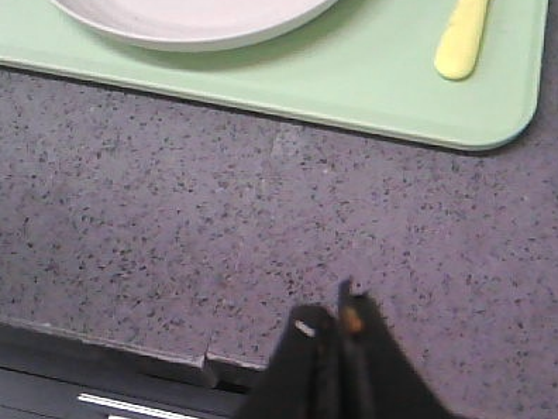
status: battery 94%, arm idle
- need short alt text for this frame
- A gripper over a speckled countertop, with part of a tray holding a plate and a utensil at the top.
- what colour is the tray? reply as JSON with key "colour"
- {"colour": "light green"}
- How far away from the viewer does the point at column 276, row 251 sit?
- Around 33.7 centimetres.
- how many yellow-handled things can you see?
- just one
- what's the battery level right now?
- The battery is at 94%.
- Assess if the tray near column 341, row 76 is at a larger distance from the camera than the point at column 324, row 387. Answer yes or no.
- Yes.
